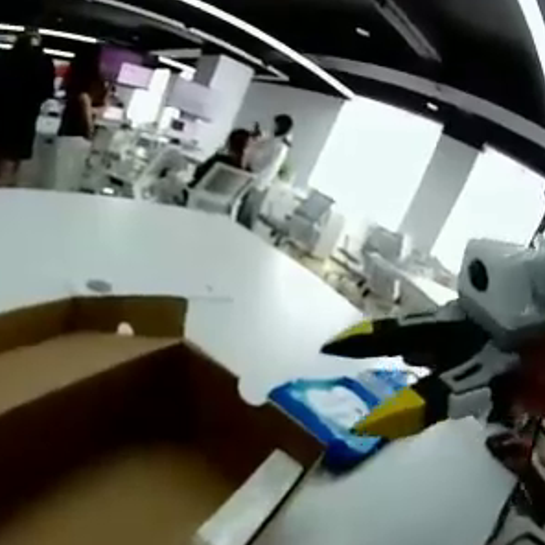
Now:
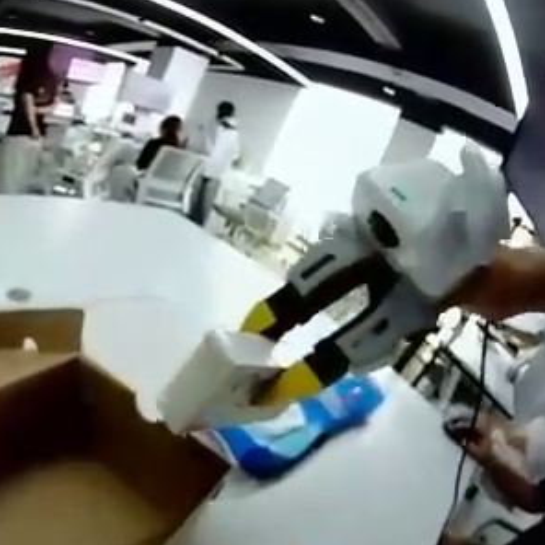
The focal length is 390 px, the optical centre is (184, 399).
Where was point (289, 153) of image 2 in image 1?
[333, 165]
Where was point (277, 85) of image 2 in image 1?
[321, 97]
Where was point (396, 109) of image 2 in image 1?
[439, 125]
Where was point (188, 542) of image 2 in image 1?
[273, 528]
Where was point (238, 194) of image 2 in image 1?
[284, 205]
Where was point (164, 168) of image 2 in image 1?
[217, 182]
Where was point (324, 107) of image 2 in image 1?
[369, 121]
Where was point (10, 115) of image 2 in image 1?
[58, 116]
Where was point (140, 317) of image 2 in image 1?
[213, 316]
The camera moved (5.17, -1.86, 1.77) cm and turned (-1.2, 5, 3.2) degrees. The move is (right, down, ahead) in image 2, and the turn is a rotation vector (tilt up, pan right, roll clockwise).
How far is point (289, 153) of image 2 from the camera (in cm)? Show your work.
Same point in image 1: (333, 165)
Lens distortion: too large to triangulate
Depth ≈ 466.5 cm
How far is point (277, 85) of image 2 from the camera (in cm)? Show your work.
Same point in image 1: (321, 97)
Lens distortion: too large to triangulate
Depth ≈ 442.6 cm
